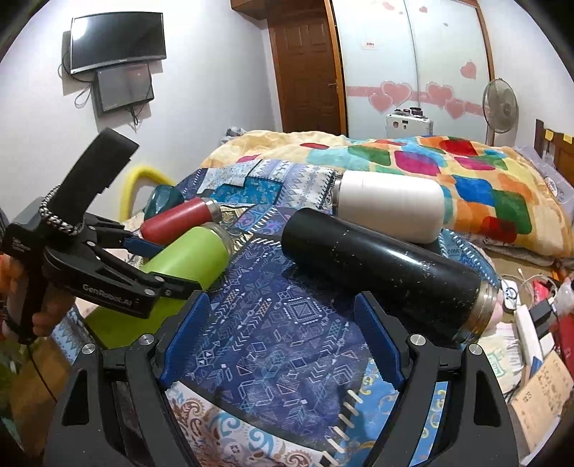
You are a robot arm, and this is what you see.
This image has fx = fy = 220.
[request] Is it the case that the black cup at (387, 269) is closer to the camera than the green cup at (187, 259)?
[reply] yes
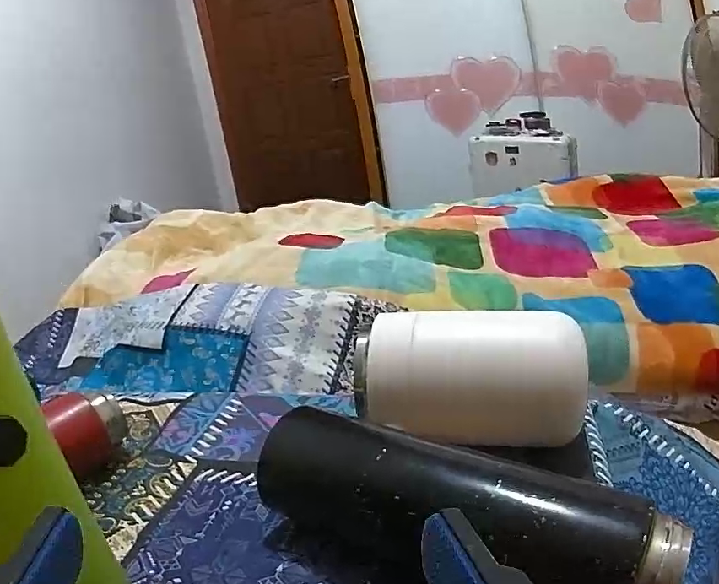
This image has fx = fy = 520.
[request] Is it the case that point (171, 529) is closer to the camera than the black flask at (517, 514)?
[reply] no
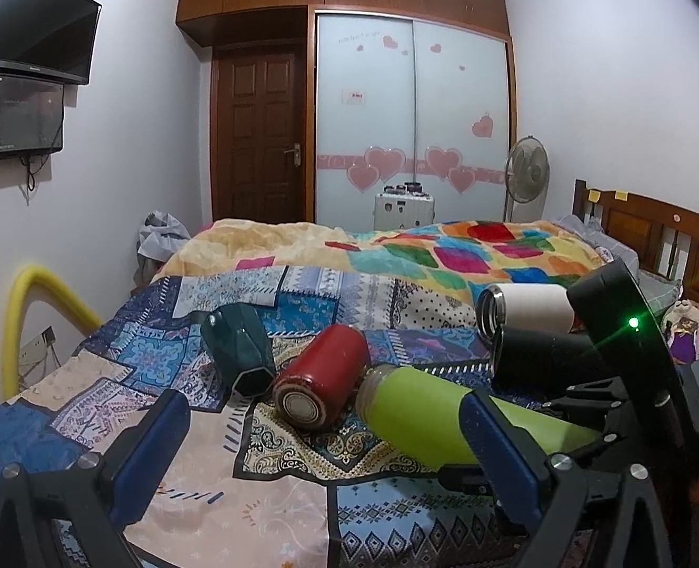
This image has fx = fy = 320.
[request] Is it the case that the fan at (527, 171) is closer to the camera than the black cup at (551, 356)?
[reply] no
